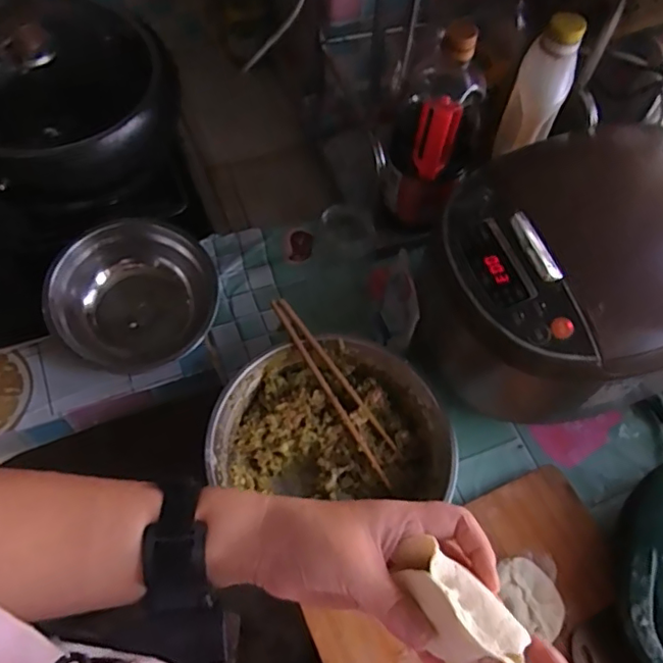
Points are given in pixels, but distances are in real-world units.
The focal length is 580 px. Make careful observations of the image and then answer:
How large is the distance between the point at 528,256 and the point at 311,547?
0.34 meters

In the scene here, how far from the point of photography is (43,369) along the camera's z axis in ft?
2.36

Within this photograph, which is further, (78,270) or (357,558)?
(78,270)

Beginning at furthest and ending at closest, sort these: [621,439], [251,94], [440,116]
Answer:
[251,94]
[621,439]
[440,116]

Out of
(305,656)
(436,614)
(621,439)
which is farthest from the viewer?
(305,656)

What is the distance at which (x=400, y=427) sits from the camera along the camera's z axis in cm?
65.3

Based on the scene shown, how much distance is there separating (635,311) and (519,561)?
27.4cm

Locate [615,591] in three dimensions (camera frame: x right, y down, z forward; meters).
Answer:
(0.296, 0.270, 0.606)

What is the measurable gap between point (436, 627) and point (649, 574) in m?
0.33

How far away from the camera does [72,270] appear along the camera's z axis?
0.72 metres

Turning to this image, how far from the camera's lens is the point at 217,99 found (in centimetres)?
98.5

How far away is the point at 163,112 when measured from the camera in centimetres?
73.5

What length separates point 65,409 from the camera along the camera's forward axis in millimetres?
694

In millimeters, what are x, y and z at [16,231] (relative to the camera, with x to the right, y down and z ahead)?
(-410, -131, 758)

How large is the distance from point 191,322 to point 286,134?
0.41 metres

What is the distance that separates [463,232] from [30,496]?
1.404ft

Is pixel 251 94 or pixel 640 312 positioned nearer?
pixel 640 312

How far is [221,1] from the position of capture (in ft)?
3.31

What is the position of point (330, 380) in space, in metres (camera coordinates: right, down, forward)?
(-0.001, 0.057, 0.671)

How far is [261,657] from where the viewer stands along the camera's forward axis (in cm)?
128.7

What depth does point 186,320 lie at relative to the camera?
27.41 inches

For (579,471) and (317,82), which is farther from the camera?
(317,82)

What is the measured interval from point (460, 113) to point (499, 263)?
20.3 cm
